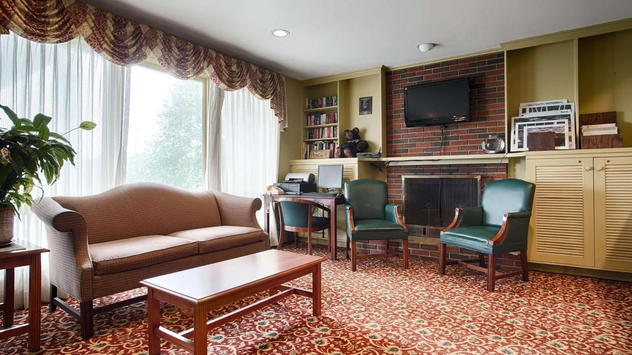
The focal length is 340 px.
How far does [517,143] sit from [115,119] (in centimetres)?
399

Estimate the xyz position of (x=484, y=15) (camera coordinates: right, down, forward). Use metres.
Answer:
(1.49, -1.43, 3.03)

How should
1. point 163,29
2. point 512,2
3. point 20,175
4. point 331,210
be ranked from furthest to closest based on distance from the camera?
point 331,210 → point 163,29 → point 512,2 → point 20,175

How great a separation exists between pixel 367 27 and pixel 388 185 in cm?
211

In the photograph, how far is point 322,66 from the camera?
4.45 m

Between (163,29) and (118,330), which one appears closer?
(118,330)

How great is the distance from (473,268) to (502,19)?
2320 millimetres

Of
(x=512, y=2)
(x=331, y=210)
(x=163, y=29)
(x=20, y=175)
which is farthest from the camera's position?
(x=331, y=210)

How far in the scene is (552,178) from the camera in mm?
3336

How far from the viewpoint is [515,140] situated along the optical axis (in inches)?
146

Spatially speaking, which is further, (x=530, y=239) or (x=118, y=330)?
(x=530, y=239)

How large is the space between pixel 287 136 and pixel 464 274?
289cm

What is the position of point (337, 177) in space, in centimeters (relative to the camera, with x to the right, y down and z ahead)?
(28, 0, 448)

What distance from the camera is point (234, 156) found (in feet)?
13.6

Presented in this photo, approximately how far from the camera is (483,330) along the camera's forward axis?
213cm

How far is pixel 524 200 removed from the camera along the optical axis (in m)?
3.17

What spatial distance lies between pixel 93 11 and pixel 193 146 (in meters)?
1.50

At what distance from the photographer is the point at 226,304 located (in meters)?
1.75

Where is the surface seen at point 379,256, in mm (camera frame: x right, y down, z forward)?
(671, 845, 3646)

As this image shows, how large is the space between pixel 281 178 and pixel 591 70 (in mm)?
3761

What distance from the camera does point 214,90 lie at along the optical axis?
3898mm

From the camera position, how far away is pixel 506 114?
3.76 meters

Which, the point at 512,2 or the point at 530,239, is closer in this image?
the point at 512,2
